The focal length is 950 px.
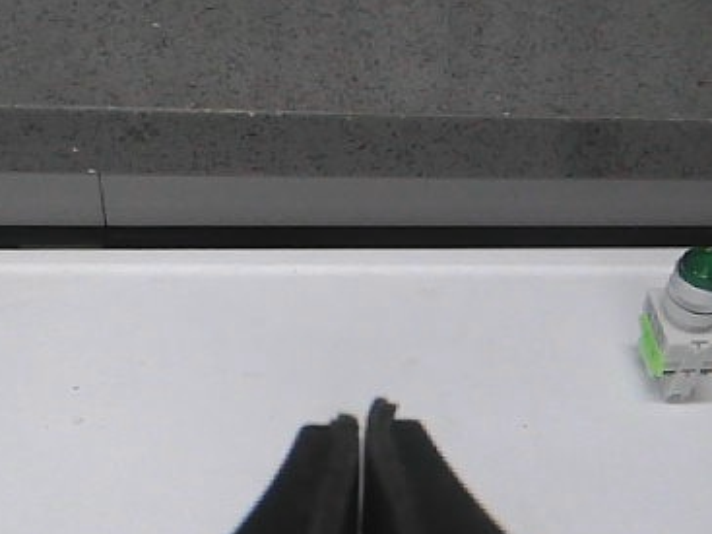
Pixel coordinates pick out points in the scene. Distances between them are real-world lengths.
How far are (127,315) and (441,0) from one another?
10.10 inches

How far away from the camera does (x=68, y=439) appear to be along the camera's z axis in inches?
17.19

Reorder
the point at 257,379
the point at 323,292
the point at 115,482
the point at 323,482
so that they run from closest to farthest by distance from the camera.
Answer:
the point at 323,482 → the point at 115,482 → the point at 257,379 → the point at 323,292

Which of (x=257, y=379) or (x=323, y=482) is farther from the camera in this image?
(x=257, y=379)

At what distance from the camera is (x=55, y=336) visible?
1.573 ft

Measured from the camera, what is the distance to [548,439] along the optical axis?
455 millimetres

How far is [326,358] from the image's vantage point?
482 millimetres

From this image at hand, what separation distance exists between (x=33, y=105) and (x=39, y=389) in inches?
5.33

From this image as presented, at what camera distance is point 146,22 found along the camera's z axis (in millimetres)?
520

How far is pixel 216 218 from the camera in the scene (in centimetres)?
53.3

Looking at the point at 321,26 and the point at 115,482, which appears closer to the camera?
the point at 115,482

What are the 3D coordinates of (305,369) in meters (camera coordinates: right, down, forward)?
(-0.025, 0.051, 0.475)

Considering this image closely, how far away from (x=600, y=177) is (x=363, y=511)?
0.421 metres

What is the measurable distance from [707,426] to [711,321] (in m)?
0.060

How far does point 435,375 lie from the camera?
479 mm

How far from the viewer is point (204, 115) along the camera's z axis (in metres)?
0.465

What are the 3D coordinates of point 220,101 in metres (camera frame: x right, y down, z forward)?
(-0.067, -0.081, 0.470)

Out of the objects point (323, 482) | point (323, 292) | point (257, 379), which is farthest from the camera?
point (323, 292)

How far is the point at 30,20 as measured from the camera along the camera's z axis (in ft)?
1.680

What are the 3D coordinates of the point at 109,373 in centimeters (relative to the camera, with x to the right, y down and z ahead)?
(-12.0, 5.2, 46.6)

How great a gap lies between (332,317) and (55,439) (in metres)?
0.150

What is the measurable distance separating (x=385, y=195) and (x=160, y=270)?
130mm

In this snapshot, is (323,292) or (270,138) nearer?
(270,138)
